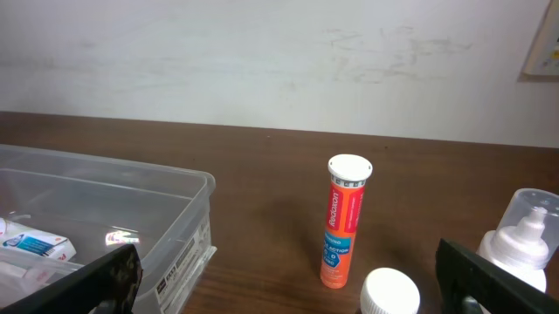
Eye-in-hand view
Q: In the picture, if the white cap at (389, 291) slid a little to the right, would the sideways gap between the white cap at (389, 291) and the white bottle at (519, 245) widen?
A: no
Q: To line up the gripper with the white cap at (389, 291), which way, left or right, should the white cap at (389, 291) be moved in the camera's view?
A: left
